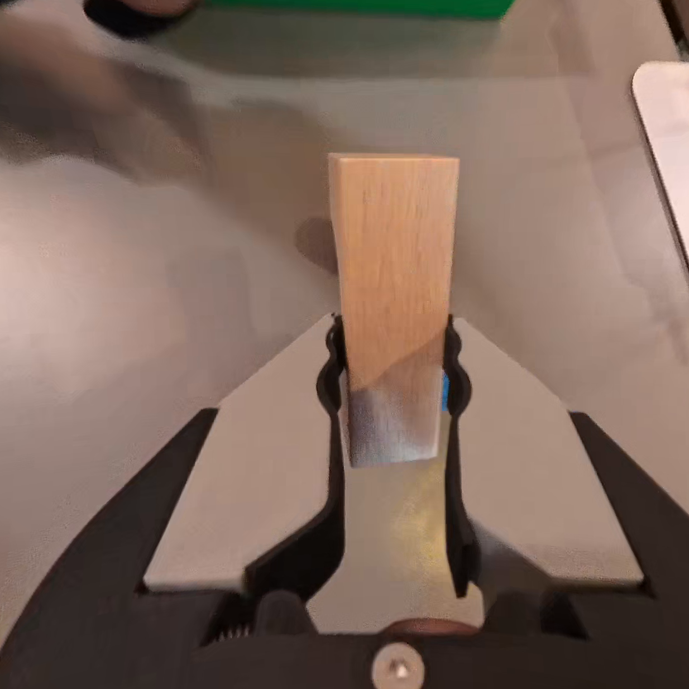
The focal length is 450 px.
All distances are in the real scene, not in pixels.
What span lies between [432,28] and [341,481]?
0.36 metres

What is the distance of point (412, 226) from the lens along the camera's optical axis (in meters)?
0.12

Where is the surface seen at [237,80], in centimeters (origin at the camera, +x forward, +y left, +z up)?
(29.4, 6.2, 16.1)

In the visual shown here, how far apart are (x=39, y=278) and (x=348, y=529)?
0.666 ft

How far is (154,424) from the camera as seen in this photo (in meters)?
0.24

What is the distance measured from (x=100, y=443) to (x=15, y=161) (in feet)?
0.50

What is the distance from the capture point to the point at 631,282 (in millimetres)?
307

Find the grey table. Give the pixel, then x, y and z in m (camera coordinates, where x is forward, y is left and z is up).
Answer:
(92, 348), at (0.244, 0.123, -0.003)

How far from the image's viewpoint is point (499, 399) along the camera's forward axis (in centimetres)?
9.3

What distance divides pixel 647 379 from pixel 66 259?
0.36m

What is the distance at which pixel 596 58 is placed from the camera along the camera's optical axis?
0.35 m

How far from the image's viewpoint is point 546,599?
5.8 centimetres

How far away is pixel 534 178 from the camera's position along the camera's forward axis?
314 millimetres

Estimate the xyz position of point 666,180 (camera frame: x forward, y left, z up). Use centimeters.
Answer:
(33.0, -25.7, 12.8)

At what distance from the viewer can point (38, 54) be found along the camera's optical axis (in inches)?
10.90
